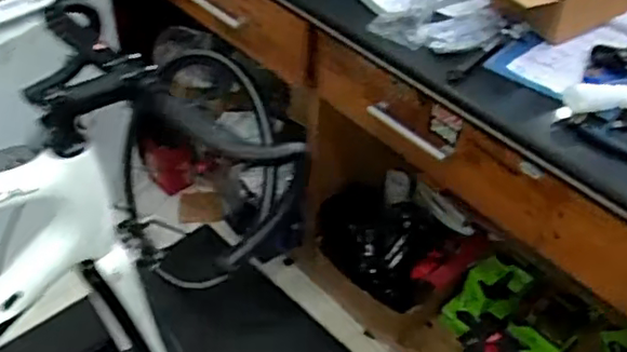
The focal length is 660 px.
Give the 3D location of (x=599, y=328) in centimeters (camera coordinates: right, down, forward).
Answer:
(67.2, 36.0, 155.0)

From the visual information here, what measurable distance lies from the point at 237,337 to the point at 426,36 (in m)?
0.93

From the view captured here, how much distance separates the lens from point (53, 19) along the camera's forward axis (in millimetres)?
869

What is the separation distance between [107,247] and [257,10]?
2.345 feet

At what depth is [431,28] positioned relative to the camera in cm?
120.4

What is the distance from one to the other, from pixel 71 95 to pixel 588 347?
131.9 cm

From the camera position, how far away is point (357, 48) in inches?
45.96

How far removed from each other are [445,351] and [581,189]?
768 mm

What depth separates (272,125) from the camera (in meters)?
1.76

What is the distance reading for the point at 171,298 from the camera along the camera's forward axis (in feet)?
5.58

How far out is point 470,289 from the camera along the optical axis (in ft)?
5.34

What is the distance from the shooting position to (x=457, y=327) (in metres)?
1.63

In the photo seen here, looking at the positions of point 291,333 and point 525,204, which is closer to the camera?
point 525,204

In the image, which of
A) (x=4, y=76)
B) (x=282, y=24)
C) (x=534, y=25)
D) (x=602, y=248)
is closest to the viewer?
(x=602, y=248)

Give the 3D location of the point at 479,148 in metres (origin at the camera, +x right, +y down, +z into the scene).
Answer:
(0.281, -0.047, 1.116)

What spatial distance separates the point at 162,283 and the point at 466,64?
1.00 meters

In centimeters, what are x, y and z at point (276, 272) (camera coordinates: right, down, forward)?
(-10.6, 27.4, 186.7)

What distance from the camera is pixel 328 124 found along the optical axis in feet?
5.53

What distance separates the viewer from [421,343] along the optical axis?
1.63 m

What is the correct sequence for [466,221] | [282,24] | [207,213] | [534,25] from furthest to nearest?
[207,213] > [466,221] > [282,24] > [534,25]

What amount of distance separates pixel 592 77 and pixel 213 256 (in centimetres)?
112.6

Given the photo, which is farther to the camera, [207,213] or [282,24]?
[207,213]

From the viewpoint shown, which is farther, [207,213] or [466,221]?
[207,213]
